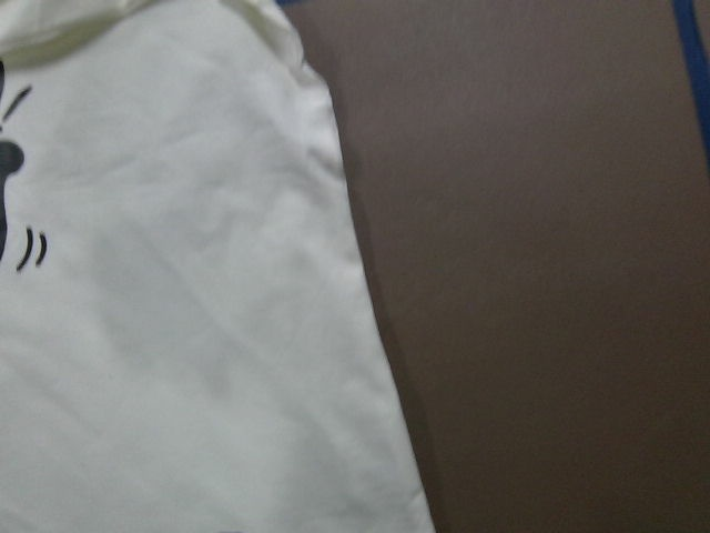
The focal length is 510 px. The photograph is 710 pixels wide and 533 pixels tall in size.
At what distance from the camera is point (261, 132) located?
0.237 metres

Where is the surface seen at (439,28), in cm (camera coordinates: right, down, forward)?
(3.8, -10.8, 23.4)

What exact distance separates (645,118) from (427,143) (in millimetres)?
95

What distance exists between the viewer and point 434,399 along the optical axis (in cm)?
22.9

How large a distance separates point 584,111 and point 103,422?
260 mm

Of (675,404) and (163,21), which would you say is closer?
(675,404)

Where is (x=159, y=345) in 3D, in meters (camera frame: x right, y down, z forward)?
(-0.091, 0.037, 0.237)

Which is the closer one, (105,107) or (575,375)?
(575,375)

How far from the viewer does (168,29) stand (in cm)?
24.2

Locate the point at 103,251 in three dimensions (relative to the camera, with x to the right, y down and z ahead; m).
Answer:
(-0.118, -0.006, 0.240)

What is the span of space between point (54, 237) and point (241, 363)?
0.107 m

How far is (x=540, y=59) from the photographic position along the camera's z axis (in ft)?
0.753

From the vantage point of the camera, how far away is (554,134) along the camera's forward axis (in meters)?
0.228

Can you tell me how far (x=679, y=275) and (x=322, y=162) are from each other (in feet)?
0.537

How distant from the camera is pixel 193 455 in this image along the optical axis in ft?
0.766

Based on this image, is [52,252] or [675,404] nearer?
[675,404]

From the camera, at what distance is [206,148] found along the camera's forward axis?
0.239 m

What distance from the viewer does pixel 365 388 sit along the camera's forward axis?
22.8cm

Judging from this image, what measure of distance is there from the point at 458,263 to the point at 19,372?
0.211 m

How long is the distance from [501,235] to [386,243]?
0.168ft

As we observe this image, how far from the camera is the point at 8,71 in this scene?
250 millimetres
